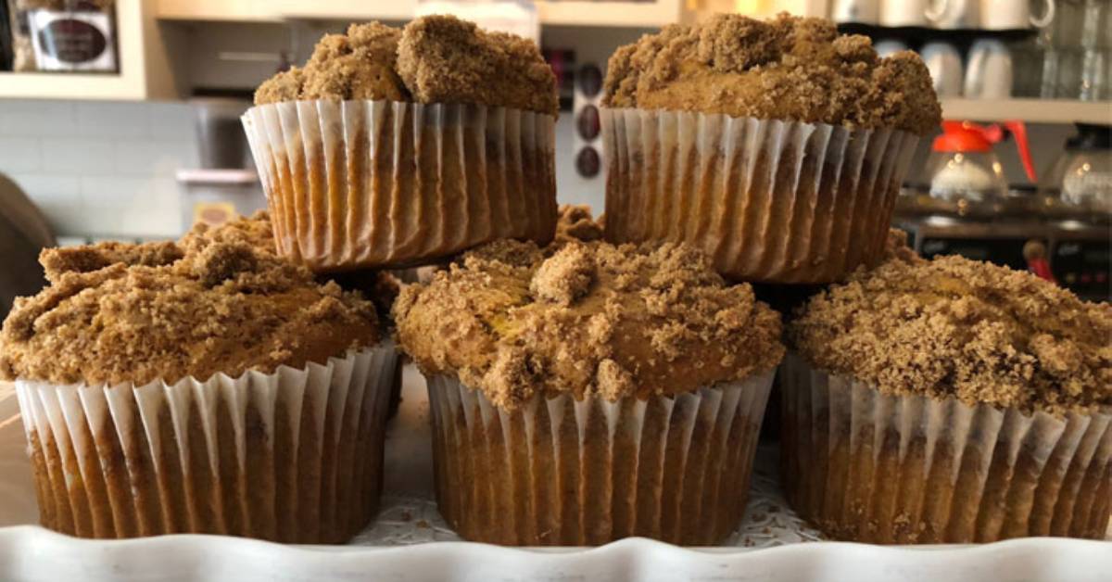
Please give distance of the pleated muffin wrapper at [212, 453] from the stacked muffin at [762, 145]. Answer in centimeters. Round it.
15 cm
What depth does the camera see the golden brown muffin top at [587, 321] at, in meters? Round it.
0.24 m
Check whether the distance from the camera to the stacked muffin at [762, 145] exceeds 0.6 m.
no
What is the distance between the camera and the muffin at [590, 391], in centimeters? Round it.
24 cm
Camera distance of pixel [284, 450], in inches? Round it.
10 in
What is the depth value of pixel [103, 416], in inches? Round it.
9 in
